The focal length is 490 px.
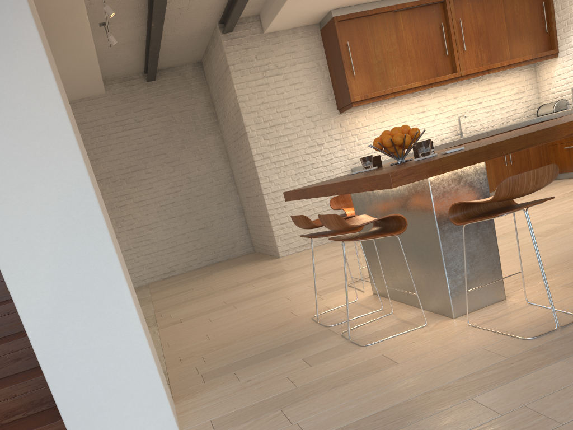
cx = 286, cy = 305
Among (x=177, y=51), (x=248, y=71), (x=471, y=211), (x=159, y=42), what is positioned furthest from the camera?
(x=177, y=51)

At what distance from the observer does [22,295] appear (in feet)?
6.58

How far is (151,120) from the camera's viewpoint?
24.4ft

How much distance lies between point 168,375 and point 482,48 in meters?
6.31

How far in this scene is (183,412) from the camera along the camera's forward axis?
8.38ft

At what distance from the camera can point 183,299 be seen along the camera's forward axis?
5691 mm

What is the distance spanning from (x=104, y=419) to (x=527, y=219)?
7.09ft

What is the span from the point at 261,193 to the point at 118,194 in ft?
7.82

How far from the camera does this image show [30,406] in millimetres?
2651

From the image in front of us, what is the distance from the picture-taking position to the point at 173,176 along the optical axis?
766 cm

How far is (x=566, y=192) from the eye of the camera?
19.3ft

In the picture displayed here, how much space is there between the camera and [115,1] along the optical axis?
4.74m

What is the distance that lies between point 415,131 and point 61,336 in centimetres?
231

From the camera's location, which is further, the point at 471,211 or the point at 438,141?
the point at 438,141

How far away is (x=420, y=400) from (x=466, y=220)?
1013 mm

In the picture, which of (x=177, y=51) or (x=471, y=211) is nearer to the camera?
(x=471, y=211)

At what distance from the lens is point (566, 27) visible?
267 inches

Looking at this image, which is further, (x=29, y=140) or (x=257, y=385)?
(x=257, y=385)

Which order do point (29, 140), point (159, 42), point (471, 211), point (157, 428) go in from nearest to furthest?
1. point (29, 140)
2. point (157, 428)
3. point (471, 211)
4. point (159, 42)

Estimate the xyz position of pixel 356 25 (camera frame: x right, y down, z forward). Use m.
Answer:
(0.87, -3.51, 6.11)

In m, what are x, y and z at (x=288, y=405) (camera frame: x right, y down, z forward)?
(0.01, 0.47, 2.32)

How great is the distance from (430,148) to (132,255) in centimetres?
592

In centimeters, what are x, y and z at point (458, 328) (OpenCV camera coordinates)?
(94, 12, 268)
